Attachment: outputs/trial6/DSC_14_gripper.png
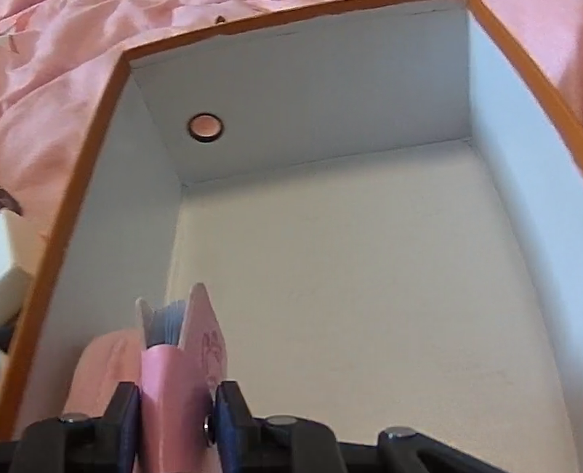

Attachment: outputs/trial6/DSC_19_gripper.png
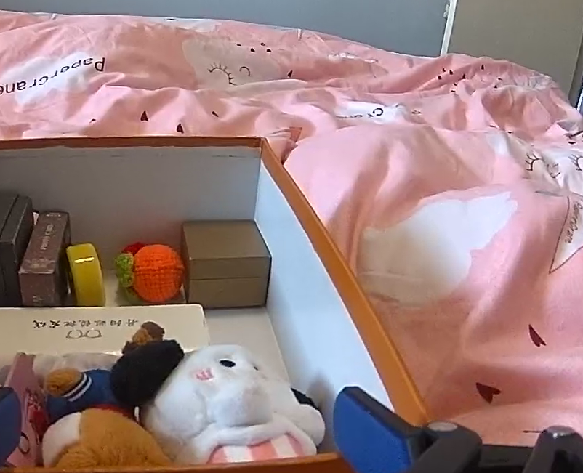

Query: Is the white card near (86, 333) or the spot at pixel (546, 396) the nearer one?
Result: the spot at pixel (546, 396)
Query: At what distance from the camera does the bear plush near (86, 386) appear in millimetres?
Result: 222 mm
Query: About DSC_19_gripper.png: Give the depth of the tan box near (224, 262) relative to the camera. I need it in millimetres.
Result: 388 mm
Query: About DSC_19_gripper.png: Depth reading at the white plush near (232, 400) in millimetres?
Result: 224 mm
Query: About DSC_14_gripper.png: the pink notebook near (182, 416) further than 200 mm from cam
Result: no
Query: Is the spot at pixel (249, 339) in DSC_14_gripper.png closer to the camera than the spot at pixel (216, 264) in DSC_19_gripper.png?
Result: yes
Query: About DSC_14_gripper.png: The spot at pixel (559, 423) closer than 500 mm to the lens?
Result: yes
